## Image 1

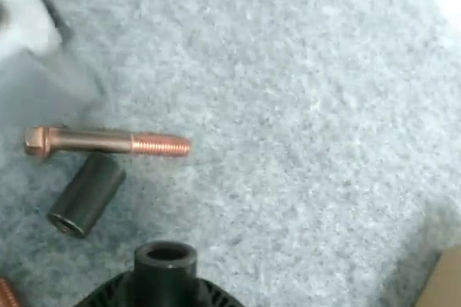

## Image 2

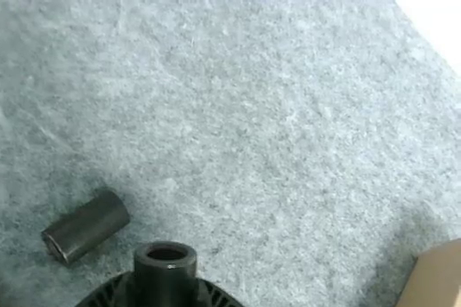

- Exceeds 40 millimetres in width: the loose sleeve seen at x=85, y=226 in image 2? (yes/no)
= No.
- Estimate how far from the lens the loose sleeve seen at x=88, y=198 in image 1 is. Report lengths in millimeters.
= 162
